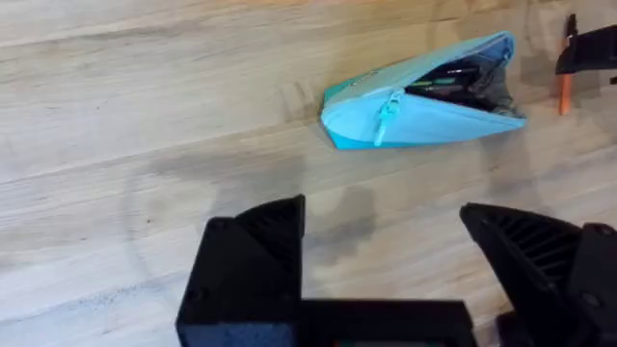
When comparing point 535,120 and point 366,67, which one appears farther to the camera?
point 535,120

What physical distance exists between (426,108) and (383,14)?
167 millimetres

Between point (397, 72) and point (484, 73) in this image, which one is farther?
point (484, 73)

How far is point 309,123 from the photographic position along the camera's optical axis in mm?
431

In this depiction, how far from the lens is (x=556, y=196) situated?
0.504 m

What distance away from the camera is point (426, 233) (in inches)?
18.12

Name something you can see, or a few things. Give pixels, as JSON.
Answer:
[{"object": "bag", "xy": [424, 92]}]

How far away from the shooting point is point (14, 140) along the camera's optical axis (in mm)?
367

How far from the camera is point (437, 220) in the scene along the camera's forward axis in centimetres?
46.4

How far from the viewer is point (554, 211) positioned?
0.503 metres

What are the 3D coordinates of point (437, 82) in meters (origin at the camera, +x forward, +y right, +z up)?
(0.430, 0.161, 0.116)

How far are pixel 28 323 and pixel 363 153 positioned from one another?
0.412m

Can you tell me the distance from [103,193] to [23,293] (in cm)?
12.8

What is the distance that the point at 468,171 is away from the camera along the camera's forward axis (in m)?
0.475

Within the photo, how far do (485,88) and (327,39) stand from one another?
0.686 ft

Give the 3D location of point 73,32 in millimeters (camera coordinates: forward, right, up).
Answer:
(380, -251, 157)

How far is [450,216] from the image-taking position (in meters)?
0.468
